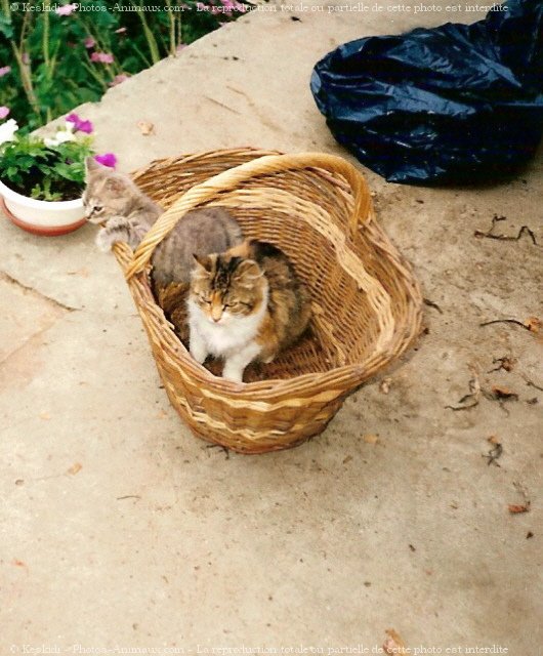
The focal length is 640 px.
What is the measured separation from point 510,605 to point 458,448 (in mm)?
536

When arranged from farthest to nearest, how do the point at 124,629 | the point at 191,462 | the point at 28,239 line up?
the point at 28,239
the point at 191,462
the point at 124,629

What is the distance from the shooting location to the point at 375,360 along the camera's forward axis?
166cm

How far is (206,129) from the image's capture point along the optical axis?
3227 mm

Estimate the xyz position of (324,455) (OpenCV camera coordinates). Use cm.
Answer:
(18, 44, 220)

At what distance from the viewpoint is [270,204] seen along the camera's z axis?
2.49 metres

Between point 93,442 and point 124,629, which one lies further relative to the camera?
point 93,442

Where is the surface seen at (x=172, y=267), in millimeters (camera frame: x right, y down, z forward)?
(-352, -217, 2281)

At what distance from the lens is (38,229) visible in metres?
2.59

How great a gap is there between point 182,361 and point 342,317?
2.89 ft

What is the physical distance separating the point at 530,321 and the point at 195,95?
2043 mm

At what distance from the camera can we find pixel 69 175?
2.56 metres

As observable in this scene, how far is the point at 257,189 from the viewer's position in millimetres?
2496

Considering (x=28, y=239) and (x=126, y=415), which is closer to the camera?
(x=126, y=415)

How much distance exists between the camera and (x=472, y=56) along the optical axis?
113 inches

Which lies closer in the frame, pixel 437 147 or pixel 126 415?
pixel 126 415

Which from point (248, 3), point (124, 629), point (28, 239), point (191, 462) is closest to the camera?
point (124, 629)

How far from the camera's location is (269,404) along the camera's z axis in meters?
1.67

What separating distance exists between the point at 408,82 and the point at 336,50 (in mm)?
414

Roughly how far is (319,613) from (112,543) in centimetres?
65

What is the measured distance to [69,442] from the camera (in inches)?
83.9

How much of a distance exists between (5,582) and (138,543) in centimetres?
38

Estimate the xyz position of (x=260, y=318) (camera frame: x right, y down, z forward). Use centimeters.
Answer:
(-4, -3, 210)
